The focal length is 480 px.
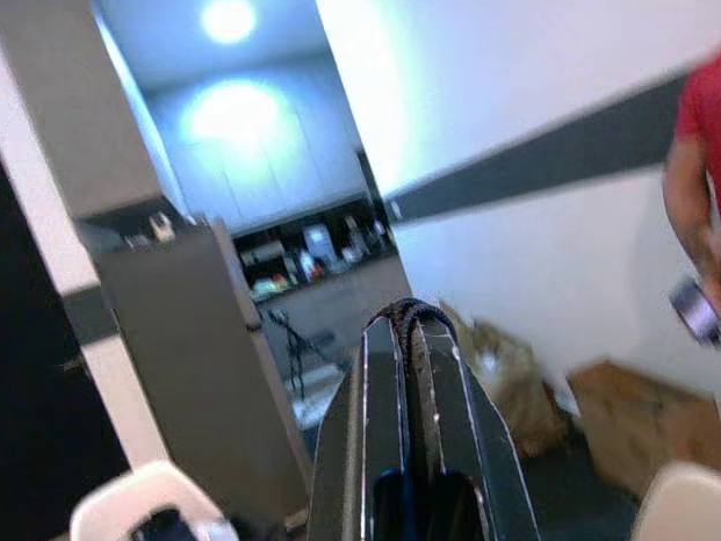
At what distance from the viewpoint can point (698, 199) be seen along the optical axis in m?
0.94

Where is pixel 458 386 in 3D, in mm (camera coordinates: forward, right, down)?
(78, 16, 19)

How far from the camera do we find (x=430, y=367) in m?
0.08

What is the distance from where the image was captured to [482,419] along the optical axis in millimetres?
75

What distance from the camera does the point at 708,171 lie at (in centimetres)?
93.2

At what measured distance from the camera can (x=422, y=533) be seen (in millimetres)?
68

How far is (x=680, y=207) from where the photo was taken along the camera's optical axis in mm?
965

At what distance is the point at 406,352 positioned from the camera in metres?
0.09

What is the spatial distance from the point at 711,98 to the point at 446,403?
42.02 inches

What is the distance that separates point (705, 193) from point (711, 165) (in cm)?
6.1

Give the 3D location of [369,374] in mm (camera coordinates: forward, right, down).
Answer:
(84, 2, 18)

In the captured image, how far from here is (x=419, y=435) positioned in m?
0.07

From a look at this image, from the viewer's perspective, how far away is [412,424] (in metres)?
0.08

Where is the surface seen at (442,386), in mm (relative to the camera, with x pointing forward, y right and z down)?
(78, 14, 19)
